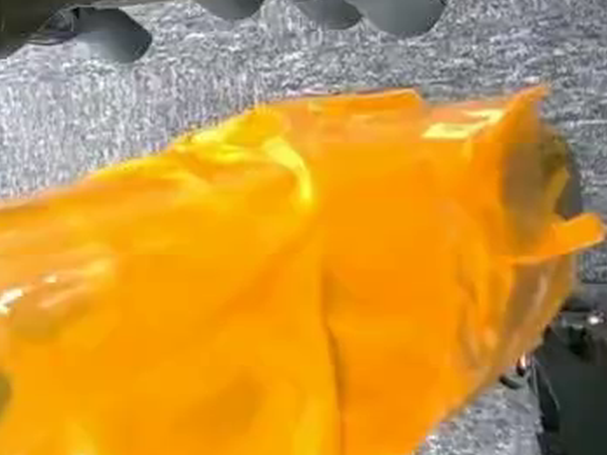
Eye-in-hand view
**I want the one farther from the camera, pixel (70,133) or pixel (593,32). Reply in plain English.**
Between pixel (70,133) and pixel (593,32), the greater distance from the camera belongs to pixel (70,133).

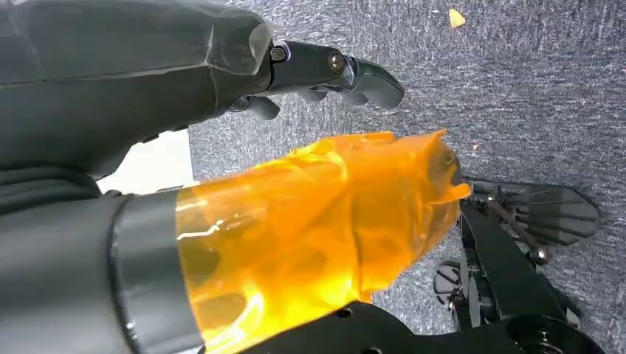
**I want the one farther from the camera, pixel (379,26) or pixel (396,306). Reply in plain English.**
Between pixel (379,26) and pixel (396,306), the greater distance from the camera belongs to pixel (396,306).

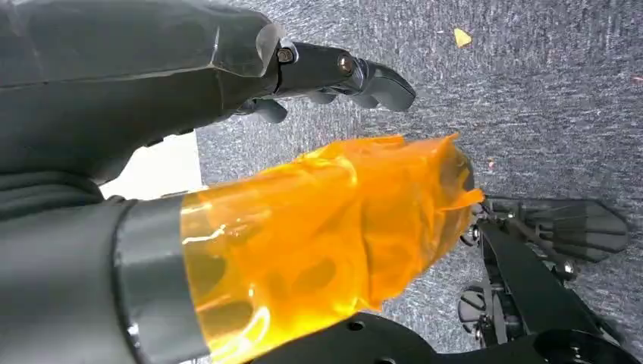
**I want the one farther from the camera, pixel (506,285) or pixel (624,58). Reply in plain English.**
Between pixel (506,285) and pixel (624,58), the greater distance from the camera belongs to pixel (624,58).

